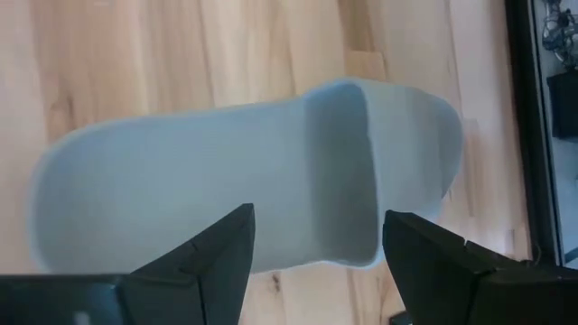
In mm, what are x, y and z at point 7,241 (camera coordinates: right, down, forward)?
(-121, 33, 124)

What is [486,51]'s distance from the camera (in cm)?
29.5

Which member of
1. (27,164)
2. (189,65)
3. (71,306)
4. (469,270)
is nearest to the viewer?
(71,306)

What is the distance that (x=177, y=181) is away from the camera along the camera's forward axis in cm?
15.5

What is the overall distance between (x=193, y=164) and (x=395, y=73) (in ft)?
0.563

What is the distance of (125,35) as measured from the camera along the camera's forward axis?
0.148 meters

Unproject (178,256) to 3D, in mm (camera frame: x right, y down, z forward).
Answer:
(-25, 21, 65)

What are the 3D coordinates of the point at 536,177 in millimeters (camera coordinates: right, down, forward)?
(262, 14, 308)

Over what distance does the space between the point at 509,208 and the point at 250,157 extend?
0.939ft

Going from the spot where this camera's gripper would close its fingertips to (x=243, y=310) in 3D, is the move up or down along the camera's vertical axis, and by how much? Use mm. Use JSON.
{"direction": "down", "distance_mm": 66}

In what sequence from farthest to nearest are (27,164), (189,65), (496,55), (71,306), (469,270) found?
(496,55), (189,65), (27,164), (469,270), (71,306)

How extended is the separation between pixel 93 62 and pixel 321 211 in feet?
0.480

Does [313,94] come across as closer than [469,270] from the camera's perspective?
No

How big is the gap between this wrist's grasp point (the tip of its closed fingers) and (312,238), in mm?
80

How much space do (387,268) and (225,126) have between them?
158 mm

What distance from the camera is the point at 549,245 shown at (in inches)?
11.95

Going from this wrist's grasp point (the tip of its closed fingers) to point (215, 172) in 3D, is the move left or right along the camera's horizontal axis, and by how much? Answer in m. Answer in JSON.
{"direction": "left", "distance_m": 0.053}

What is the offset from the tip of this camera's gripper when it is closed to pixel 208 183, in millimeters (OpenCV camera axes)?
(-56, -8, 52)

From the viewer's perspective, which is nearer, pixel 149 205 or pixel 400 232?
pixel 400 232

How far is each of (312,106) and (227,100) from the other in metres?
0.052

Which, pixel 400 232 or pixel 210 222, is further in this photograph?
pixel 210 222

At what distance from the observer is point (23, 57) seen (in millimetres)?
129

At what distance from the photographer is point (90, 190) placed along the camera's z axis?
0.138m

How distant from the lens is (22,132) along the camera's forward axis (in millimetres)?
128

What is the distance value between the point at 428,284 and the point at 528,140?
32.8cm

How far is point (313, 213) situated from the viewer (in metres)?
0.185

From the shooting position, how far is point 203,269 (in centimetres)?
6.0
